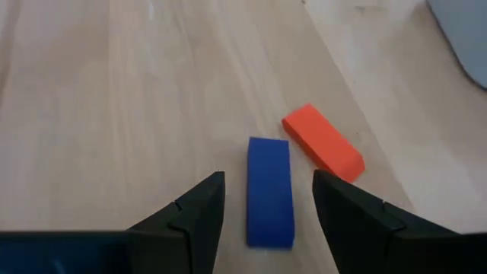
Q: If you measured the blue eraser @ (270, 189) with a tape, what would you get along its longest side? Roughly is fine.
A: 5 cm.
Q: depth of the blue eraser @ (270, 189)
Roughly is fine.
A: 11 cm.
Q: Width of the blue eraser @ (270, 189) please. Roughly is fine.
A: 2 cm.
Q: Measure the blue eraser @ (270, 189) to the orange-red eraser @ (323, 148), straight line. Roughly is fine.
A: 4 cm.
